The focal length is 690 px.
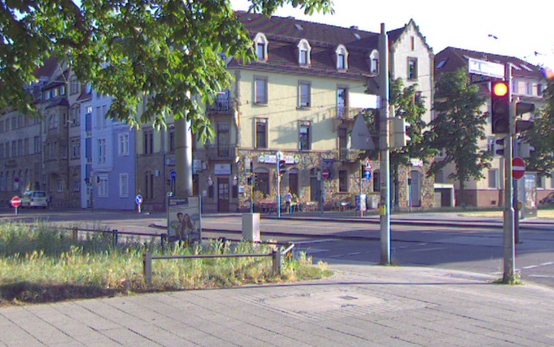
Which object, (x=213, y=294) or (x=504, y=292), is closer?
(x=213, y=294)

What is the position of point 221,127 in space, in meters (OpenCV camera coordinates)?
(-4.61, -3.62, 56.18)

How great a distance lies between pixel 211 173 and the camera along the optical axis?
55708 millimetres

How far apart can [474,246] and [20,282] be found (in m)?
12.0

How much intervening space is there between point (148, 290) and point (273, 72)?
166 feet

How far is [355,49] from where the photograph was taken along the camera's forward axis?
214 feet

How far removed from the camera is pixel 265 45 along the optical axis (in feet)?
192

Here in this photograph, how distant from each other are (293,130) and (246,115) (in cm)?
490

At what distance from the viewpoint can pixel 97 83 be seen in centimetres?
1221

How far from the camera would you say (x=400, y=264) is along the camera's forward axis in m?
12.8

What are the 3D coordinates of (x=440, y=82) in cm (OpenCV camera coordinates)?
(1200, -649, 5238)

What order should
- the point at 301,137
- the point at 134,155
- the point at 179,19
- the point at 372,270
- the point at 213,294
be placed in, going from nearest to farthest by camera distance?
the point at 213,294 → the point at 179,19 → the point at 372,270 → the point at 301,137 → the point at 134,155

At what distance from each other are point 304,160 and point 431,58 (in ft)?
89.5

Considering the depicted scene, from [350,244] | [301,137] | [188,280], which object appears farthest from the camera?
[301,137]

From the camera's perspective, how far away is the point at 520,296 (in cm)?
914

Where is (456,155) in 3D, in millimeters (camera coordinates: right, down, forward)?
(12620, -1185, 49988)

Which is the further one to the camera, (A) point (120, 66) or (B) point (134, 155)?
(B) point (134, 155)

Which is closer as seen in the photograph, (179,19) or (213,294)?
(213,294)

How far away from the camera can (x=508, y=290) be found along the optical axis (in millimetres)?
9534

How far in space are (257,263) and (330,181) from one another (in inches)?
2007

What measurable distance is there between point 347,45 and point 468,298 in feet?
190

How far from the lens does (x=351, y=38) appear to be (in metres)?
66.2

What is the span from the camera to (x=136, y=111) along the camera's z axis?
11562 mm
